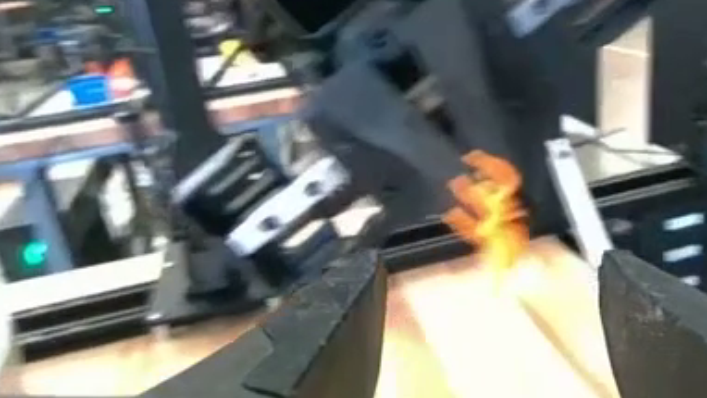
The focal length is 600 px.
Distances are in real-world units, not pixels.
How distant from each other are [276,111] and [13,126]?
0.71m

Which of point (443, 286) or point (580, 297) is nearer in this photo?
point (580, 297)

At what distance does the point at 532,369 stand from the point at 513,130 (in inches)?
13.70

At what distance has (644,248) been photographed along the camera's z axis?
670 millimetres

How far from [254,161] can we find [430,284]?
1.378ft

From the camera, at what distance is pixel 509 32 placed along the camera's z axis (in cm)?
18.7

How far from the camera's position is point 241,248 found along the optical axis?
223 mm

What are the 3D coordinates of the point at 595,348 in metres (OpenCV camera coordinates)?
(0.199, 0.124, 0.474)

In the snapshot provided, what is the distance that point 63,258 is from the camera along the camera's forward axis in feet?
5.58

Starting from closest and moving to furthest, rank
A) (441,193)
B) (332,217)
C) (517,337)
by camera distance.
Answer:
1. (441,193)
2. (332,217)
3. (517,337)

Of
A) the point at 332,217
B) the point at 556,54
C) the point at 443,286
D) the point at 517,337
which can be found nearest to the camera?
the point at 556,54

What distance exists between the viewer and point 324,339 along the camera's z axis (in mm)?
72

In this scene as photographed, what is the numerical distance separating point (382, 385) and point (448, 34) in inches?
14.35

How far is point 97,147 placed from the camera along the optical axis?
162.4 centimetres

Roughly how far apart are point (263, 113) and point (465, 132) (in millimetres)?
1490

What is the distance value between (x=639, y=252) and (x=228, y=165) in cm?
59.8

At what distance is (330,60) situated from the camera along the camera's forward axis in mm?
214

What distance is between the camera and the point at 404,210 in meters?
0.21

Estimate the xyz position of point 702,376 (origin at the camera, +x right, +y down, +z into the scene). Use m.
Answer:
(0.042, 0.022, 0.067)

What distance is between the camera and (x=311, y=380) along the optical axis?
6.5 centimetres

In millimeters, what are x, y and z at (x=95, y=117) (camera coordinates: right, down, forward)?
(-677, -219, 1703)

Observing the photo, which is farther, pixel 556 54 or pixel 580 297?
pixel 580 297

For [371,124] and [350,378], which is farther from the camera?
[371,124]
